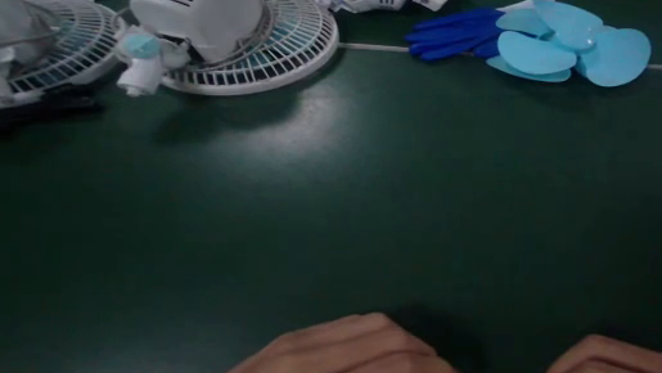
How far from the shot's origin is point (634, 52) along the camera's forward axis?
13.99 inches

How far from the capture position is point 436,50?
42.1 centimetres

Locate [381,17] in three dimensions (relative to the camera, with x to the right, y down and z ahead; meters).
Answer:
(0.064, -0.299, 0.495)

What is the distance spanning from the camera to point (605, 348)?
20.5cm

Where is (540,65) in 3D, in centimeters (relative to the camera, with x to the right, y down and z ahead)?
(21.6, -16.7, 36.5)

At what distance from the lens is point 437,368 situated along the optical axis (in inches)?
8.48

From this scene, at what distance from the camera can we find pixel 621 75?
0.352 metres

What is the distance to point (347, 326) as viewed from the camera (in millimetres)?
240

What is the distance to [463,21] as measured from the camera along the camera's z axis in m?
0.442

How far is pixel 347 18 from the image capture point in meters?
0.504

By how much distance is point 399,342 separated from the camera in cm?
22.2
